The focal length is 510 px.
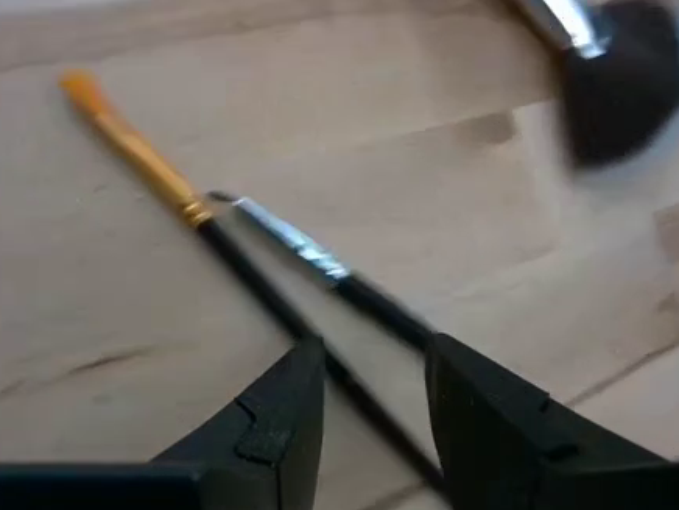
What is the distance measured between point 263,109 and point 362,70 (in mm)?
30

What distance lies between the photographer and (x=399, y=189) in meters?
0.13

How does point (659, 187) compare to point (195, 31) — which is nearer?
point (195, 31)

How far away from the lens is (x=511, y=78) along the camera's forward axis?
15.1cm

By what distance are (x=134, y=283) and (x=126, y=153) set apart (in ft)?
0.09

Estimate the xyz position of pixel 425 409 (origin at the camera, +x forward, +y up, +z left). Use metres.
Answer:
(0.126, -0.039, -0.022)

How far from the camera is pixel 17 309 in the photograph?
0.09 m

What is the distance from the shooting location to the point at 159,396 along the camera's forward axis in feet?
0.33

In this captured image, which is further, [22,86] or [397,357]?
[397,357]

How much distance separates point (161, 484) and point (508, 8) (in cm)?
16.4

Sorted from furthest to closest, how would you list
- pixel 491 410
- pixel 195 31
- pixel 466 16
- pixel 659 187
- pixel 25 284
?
pixel 659 187 > pixel 466 16 > pixel 195 31 > pixel 25 284 > pixel 491 410

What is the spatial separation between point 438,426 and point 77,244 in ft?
0.26

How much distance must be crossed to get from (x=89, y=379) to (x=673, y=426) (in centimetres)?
16.8

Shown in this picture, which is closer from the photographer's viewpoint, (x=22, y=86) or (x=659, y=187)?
(x=22, y=86)

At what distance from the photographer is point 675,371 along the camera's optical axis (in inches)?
6.34

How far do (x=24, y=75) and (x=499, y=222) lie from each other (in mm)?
120

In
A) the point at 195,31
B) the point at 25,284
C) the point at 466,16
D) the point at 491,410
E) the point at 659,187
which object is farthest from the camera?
the point at 659,187

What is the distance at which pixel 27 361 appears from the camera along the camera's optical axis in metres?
0.09

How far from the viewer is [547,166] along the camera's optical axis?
15.2cm

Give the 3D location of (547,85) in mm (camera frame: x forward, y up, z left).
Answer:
(156, 52, -64)

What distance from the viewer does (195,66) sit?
0.380 ft

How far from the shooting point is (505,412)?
7.0 cm

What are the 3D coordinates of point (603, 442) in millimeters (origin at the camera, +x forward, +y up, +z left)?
(62, -23, -33)
